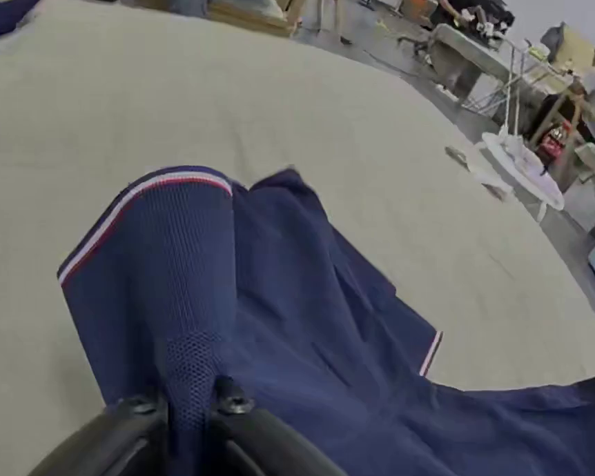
<question>Which one's nearer, the spot at pixel column 47, row 108 or the spot at pixel column 390, row 56?</question>
<answer>spot at pixel column 47, row 108</answer>
<question>Of the two, the spot at pixel column 50, row 324 and the spot at pixel column 385, row 25, which one is farther back?</question>
<answer>spot at pixel column 385, row 25</answer>
<question>Give an estimate of the distance between the spot at pixel column 247, row 94 and the spot at pixel column 50, row 324. (Unit: cm)</question>
<answer>42.6</answer>
<question>How far does the camera sit from the spot at pixel column 79, row 394, in cm?</question>
<answer>18.6</answer>
<question>depth of the spot at pixel column 475, row 65
(Unit: cm)</question>
<answer>349.0</answer>
<question>Quick one: depth of the spot at pixel column 247, row 94, in cm?</question>
<answer>53.0</answer>
